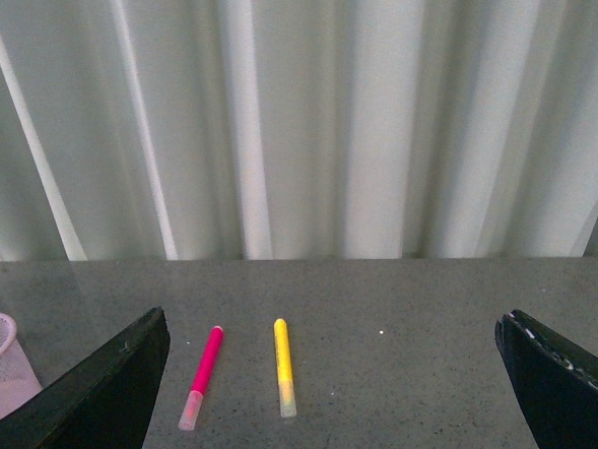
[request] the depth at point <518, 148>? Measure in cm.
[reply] 60.1 centimeters
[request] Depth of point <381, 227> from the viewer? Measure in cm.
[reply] 62.3 centimeters
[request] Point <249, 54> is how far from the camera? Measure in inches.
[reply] 19.3 inches
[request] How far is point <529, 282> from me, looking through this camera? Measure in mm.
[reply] 588 millimeters
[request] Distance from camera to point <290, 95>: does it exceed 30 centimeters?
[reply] Yes
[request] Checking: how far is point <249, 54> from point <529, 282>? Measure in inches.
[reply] 19.7 inches
